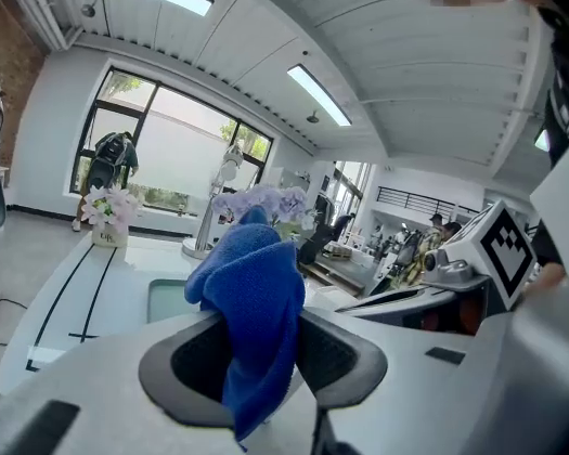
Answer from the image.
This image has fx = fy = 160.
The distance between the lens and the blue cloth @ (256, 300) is 0.084 meters.
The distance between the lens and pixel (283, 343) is 0.082 meters.
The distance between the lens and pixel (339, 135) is 3.196 meters.
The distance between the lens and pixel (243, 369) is 0.082 meters.
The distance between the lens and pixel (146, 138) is 1.971 meters.
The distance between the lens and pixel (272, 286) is 0.091 meters.
